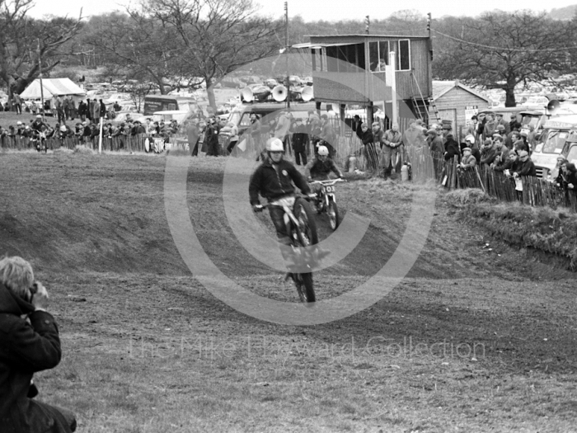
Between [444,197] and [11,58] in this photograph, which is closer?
[444,197]

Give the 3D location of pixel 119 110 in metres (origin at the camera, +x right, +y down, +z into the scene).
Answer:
(-12.25, -7.67, 56.96)

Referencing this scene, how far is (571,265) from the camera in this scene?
1665cm

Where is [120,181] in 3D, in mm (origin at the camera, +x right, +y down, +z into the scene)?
(-4814, -1018, 22502)

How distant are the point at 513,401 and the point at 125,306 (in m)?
5.89

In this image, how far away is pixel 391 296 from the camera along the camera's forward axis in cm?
1237

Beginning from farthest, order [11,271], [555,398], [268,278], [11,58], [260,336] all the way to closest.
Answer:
[11,58]
[268,278]
[260,336]
[555,398]
[11,271]

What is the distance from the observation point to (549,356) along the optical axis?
9.23 meters

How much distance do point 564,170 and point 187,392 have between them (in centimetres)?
1299

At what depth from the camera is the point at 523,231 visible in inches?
720

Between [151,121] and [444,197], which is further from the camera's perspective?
[151,121]

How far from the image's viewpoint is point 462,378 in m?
8.34

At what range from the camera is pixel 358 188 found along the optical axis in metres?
23.7

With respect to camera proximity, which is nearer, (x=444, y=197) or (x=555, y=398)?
(x=555, y=398)

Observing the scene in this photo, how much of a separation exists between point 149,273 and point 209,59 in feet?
141

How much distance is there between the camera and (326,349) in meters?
9.49

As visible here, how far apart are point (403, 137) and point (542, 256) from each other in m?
9.25

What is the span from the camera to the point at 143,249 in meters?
16.4

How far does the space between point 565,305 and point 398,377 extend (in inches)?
207

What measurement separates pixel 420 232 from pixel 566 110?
14191mm

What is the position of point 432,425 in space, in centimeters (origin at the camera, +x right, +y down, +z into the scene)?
(128, 186, 695)

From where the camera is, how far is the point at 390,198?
22.3 metres

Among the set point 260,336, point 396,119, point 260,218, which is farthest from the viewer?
point 396,119
